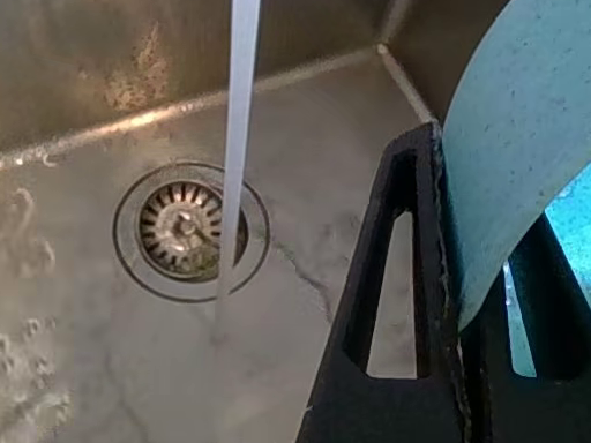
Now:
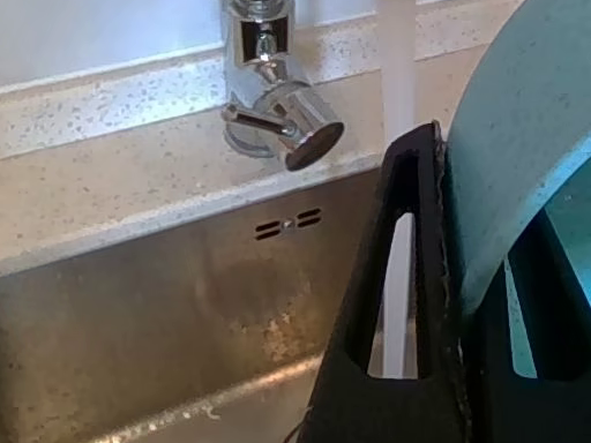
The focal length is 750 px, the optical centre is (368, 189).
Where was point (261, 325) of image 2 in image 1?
[102, 70]
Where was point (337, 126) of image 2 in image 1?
out of view
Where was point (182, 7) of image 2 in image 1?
out of view
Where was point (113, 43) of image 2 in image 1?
out of view
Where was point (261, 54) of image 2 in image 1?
out of view
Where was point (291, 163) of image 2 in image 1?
out of view
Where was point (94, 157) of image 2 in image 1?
out of view
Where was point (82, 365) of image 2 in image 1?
out of view
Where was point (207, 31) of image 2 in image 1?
out of view
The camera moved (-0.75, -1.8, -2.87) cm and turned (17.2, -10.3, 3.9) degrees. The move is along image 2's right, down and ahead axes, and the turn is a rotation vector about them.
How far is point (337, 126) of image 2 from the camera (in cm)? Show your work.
In image 1: out of view, so can't triangulate
Estimated depth ≈ 47.9 cm
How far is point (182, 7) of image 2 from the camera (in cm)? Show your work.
In image 1: out of view, so can't triangulate
Estimated depth ≈ 52.2 cm
